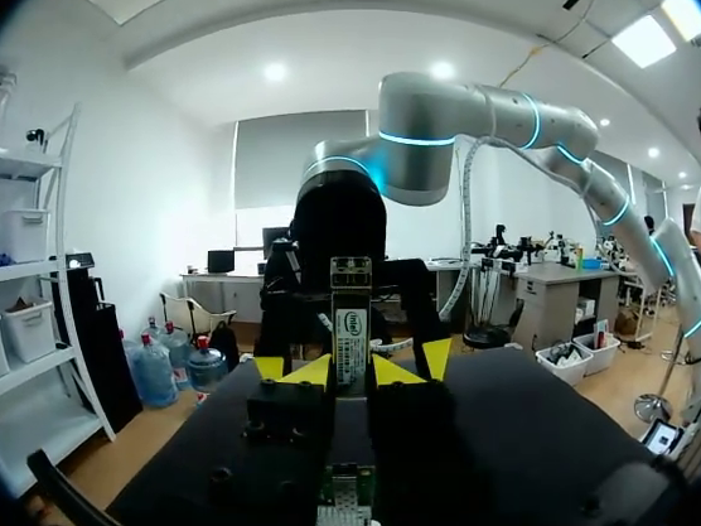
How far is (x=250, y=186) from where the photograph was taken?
2892mm

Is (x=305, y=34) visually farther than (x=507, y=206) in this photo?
No

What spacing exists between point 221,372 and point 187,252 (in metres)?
1.664

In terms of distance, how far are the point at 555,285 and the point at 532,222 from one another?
1.592 meters

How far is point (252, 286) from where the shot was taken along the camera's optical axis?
2993 mm

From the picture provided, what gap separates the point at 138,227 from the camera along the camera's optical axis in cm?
167.7

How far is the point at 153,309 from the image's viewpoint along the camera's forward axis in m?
1.839

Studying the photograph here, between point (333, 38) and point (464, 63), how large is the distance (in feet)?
3.696

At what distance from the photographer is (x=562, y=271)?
5.595 feet

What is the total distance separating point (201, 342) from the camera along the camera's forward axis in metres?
1.338

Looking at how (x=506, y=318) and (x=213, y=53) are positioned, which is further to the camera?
(x=506, y=318)

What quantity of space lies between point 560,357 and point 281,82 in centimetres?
327.4

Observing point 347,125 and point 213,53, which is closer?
point 213,53

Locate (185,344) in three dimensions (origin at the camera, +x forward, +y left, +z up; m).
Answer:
(1.522, 1.138, -0.575)

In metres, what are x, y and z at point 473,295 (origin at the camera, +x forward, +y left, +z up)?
(2.429, -1.222, -0.331)

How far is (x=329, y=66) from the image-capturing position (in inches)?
72.80

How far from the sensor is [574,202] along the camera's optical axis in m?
2.232
